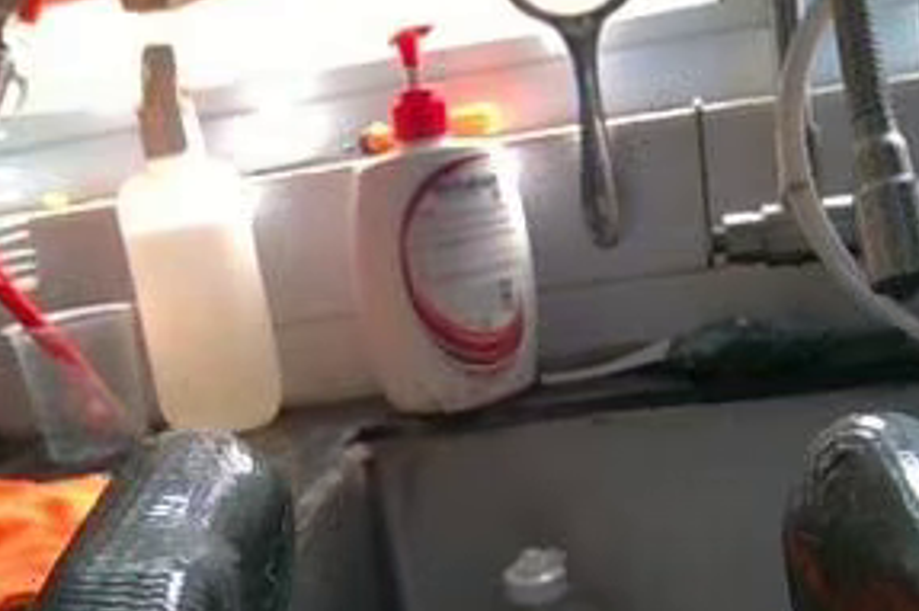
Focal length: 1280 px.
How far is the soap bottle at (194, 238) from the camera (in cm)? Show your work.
Actual size ≈ 6.3 cm
Edge pixels: (130, 249), (251, 229)
Apparent size = √((251 - 130)² + (249 - 229)²) = 123 px
Distance from the camera = focal length × actual size / apparent size = 1280 × 6.3 / 123 = 65.6 cm
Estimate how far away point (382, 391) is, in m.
0.709
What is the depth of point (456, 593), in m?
0.660
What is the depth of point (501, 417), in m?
0.644
